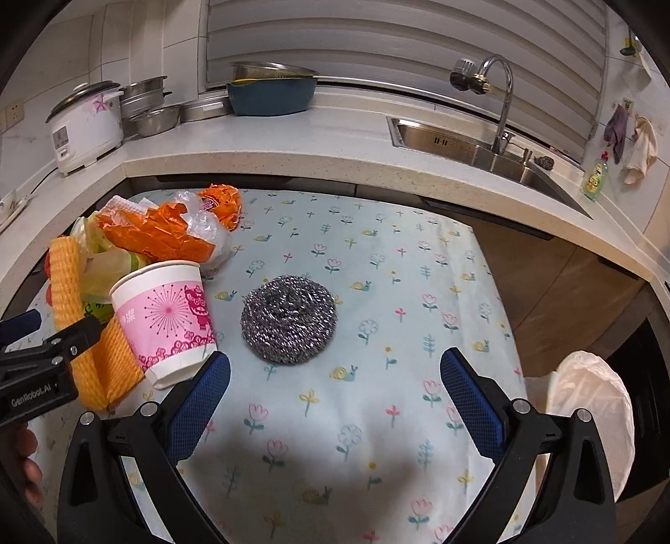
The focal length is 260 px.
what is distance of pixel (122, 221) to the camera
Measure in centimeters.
15.8
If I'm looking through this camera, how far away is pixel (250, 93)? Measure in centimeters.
52.9
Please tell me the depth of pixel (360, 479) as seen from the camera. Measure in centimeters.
13.5
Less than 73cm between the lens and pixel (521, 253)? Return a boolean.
True
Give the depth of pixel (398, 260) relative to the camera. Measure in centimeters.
29.5
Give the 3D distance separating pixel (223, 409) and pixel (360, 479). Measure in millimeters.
110
